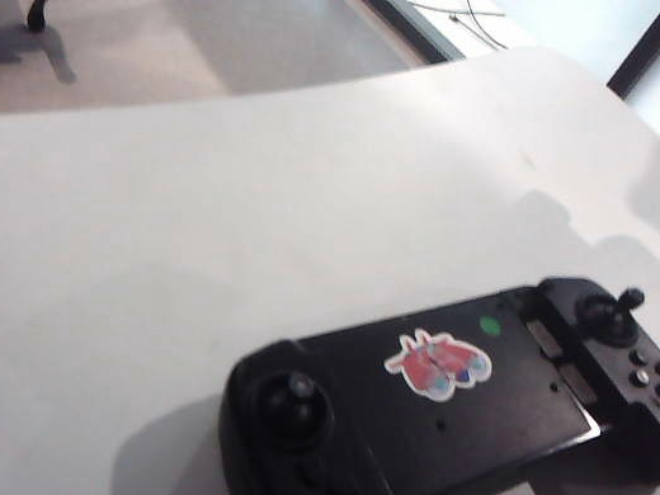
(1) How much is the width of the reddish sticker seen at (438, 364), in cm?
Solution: 3.6cm
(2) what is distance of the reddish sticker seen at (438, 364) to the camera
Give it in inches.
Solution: 10.1in
